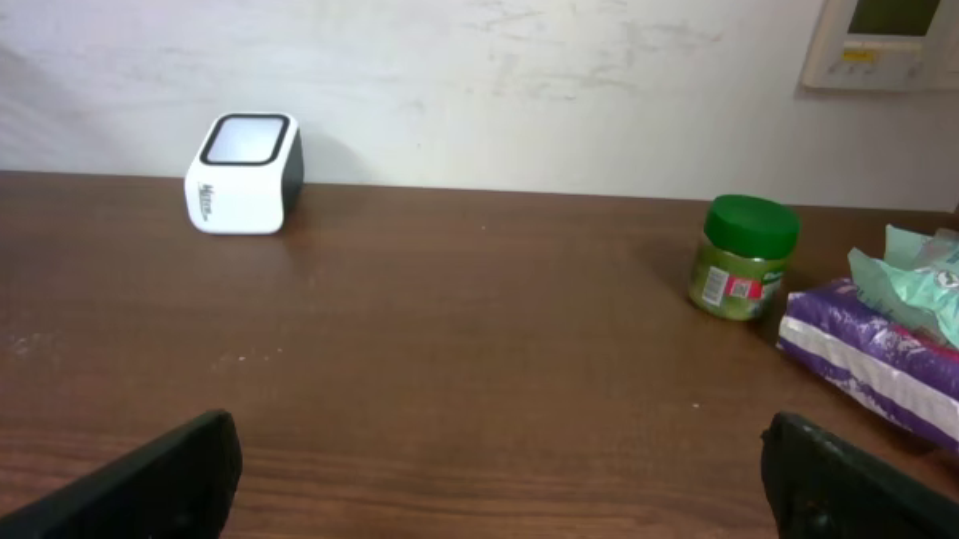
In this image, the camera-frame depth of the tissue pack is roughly 12 inches.
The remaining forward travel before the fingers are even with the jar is 11 inches.
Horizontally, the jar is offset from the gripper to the right.
